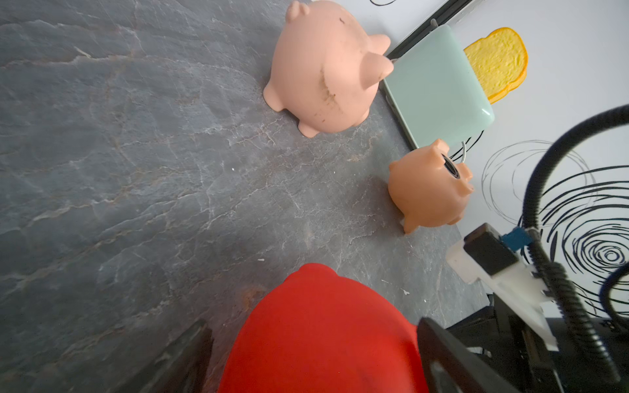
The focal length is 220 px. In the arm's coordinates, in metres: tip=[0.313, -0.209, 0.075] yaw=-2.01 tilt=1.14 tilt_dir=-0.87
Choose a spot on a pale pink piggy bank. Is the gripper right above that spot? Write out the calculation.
Pale pink piggy bank: pixel (330, 66)
Going straight down, the gripper lands at: (238, 324)
Error right in the picture ≈ 0.018 m
Error up in the picture ≈ 0.186 m
Picture right, in the arm's axes = (cos(yaw), sin(yaw)) = (cos(-2.01), sin(-2.01)) = (-0.425, -0.905)
Picture up, in the arm's axes = (-sin(yaw), cos(yaw)) = (0.905, -0.425)
Move = error right · picture right + error up · picture up = 0.018 · (-0.425, -0.905) + 0.186 · (0.905, -0.425) = (0.161, -0.095) m
Target = tip + move = (0.313, -0.209) + (0.161, -0.095) = (0.474, -0.304) m
Length of the move = √(0.161² + (-0.095)²) = 0.187 m
Lined up (within 0.02 m)? 0.187 ≥ 0.02, so no
